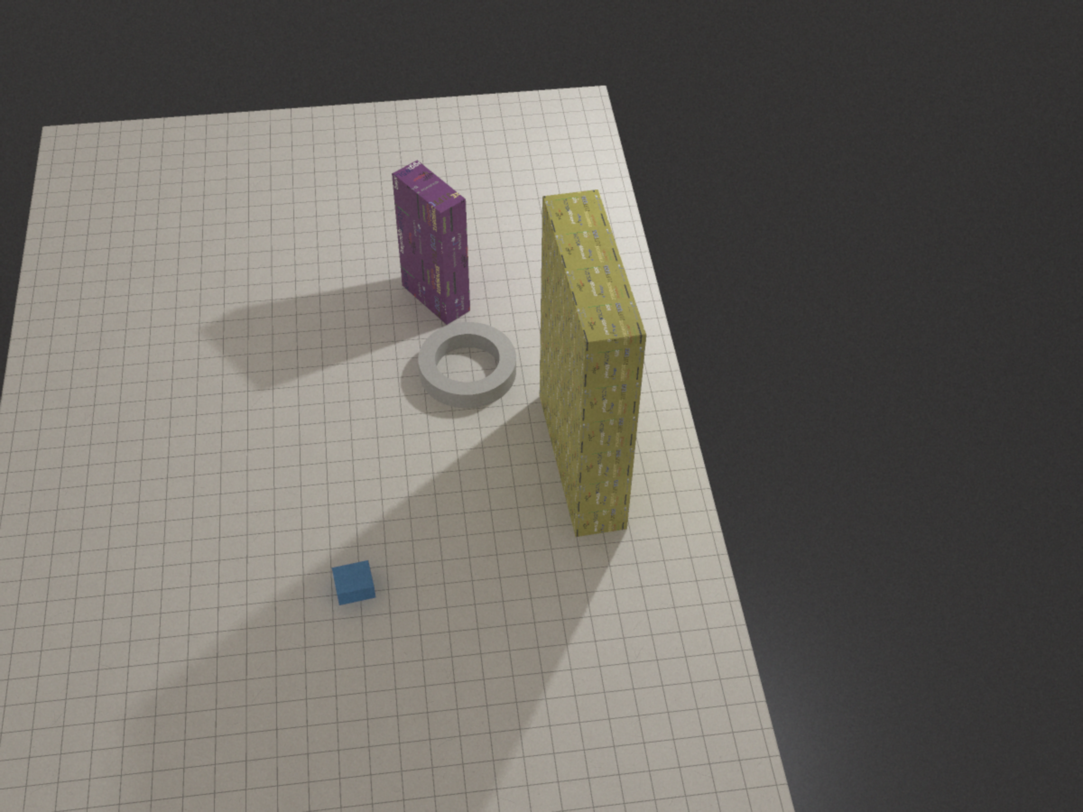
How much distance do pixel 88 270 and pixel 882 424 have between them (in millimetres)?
1358

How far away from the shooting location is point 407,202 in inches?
63.48

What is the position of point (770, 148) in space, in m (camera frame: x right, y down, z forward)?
(0.476, -0.536, 2.905)

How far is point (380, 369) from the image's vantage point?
1656 millimetres

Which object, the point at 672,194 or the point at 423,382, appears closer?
the point at 423,382

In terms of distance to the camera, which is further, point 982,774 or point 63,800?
point 982,774

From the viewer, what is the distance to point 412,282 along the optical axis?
171.5 centimetres

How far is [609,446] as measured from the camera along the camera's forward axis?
139.2 cm

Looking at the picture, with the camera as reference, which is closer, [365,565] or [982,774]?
[365,565]

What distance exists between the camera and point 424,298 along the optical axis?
1712 millimetres

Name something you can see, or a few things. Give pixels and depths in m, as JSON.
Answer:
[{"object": "block", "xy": [354, 582], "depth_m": 1.439}]

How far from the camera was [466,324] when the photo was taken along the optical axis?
5.484 ft

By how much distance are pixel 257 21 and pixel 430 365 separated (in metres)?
1.826

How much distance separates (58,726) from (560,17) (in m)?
2.254

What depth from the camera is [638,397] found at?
134.2 centimetres

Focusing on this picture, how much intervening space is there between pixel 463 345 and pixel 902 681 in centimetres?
91.3

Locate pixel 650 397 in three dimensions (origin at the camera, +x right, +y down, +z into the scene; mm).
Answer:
(127, -10, 1632)

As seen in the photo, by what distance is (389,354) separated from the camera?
167.2cm
